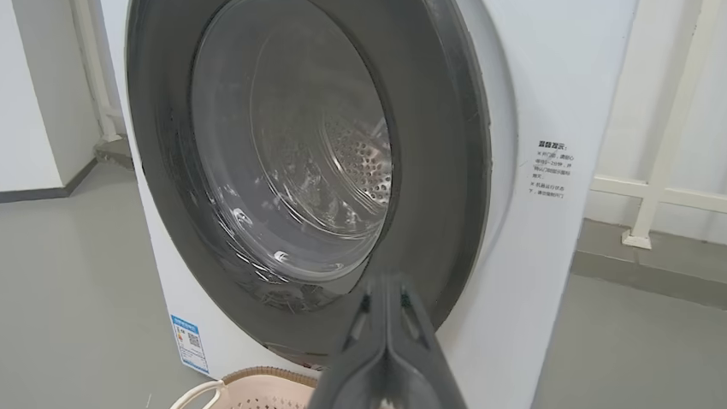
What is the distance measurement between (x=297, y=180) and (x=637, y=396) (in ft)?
2.39

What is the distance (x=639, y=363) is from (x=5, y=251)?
171.2 centimetres

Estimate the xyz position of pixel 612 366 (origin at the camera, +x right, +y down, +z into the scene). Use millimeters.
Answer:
(502, 325, 800)

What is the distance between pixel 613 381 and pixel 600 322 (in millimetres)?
203

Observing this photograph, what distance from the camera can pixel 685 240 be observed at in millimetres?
1211

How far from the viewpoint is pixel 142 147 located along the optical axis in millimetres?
556

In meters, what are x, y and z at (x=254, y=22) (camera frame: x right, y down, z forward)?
(-0.117, -0.193, 0.474)

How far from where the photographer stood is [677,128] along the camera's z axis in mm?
1047

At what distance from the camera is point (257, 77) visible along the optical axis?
0.52 m

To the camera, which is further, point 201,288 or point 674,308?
point 674,308

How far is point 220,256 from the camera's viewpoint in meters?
0.56

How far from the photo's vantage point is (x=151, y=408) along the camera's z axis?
697 millimetres

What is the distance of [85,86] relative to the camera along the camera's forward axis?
72.45 inches

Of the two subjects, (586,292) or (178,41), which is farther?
(586,292)

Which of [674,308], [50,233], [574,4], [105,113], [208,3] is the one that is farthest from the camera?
[105,113]

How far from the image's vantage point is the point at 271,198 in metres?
0.58

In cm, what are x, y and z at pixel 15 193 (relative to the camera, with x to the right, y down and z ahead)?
(-134.8, -4.1, 163.1)

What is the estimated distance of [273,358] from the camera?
2.032 feet

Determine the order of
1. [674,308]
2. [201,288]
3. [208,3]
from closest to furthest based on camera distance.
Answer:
[208,3] < [201,288] < [674,308]

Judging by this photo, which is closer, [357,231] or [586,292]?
[357,231]

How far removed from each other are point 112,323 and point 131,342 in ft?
0.33

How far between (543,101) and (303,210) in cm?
32.5

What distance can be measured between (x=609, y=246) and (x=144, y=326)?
1213 millimetres
